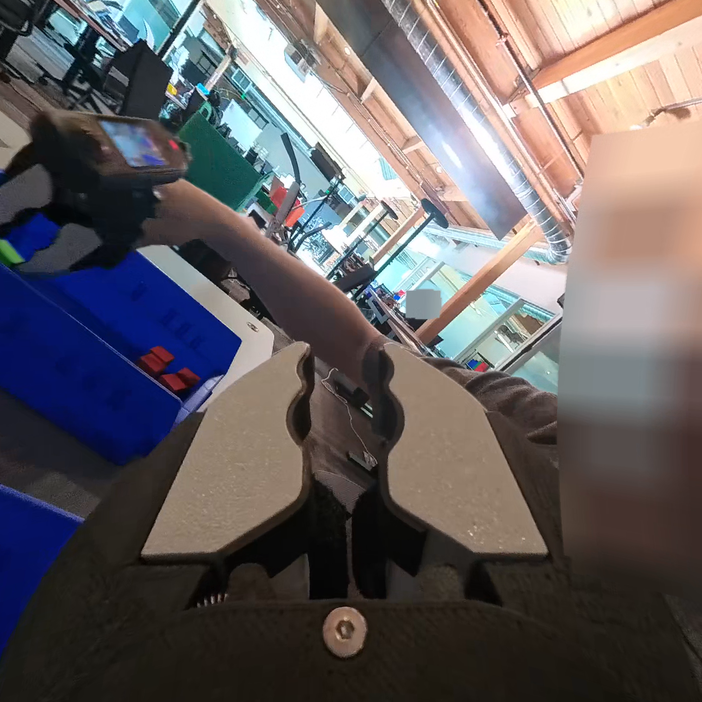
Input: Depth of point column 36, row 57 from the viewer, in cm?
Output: Close to 434.0 cm.
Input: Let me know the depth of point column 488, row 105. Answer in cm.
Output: That's 369.2 cm.
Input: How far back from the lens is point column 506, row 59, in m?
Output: Roughly 3.637 m from the viewpoint.
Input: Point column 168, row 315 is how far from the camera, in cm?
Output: Looks like 49.2 cm.
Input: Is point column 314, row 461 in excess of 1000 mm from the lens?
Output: yes
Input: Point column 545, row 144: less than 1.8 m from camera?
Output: no
